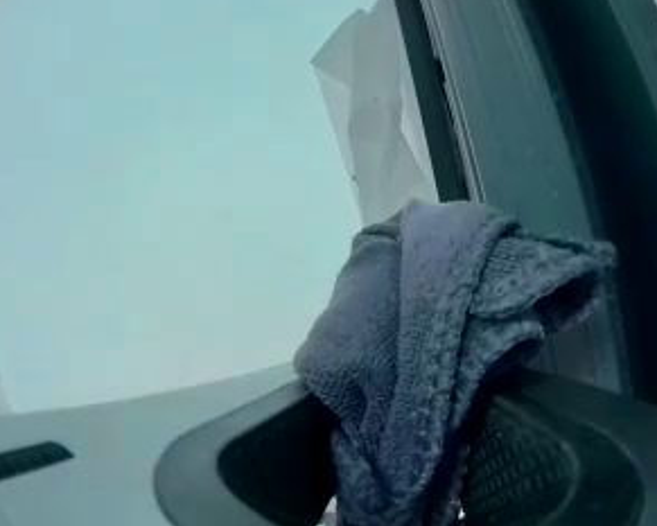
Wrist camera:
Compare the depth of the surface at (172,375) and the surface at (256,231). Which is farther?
surface at (172,375)
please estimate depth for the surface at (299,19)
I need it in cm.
27
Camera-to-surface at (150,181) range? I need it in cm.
34
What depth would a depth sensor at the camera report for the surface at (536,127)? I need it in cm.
8
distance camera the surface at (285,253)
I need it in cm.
30
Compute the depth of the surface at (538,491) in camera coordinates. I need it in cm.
6
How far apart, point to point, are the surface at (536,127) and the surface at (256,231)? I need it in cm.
26
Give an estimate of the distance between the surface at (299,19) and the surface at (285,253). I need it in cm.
21
